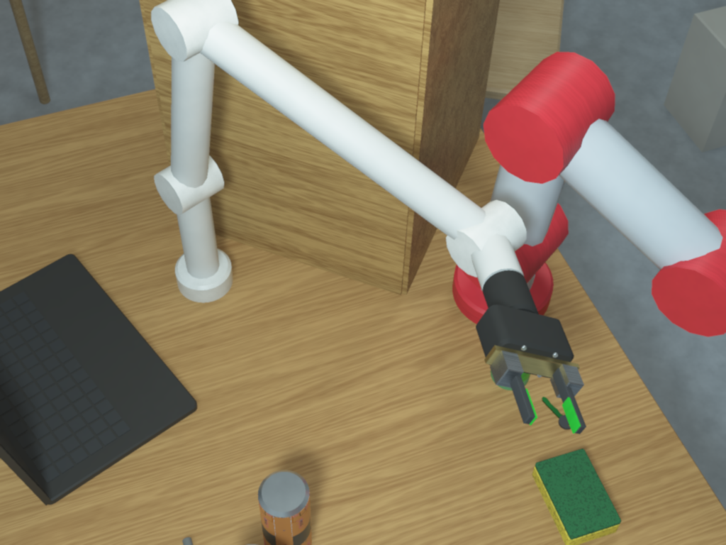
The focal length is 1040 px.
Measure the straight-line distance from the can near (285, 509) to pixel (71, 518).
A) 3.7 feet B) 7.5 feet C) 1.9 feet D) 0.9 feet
D) 0.9 feet
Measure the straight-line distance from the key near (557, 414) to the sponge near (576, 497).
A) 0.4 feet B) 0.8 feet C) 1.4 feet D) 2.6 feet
A) 0.4 feet
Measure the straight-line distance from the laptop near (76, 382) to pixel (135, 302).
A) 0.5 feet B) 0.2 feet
A) 0.5 feet
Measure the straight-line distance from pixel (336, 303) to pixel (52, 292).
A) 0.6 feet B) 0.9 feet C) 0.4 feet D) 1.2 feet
D) 1.2 feet
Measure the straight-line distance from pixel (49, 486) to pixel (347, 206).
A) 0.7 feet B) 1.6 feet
B) 1.6 feet
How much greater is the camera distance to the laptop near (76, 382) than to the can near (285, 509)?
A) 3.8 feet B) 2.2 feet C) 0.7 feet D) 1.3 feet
C) 0.7 feet
